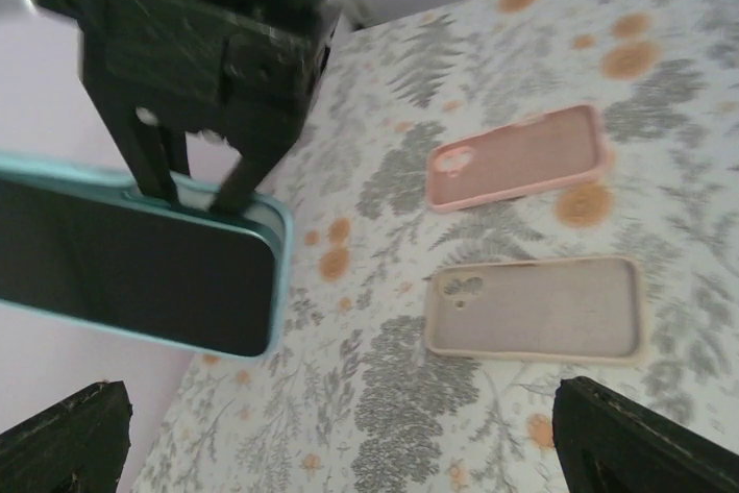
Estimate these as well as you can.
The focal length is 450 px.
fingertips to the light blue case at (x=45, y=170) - 139 mm
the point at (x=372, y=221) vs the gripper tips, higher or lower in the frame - higher
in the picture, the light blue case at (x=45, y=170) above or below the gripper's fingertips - above
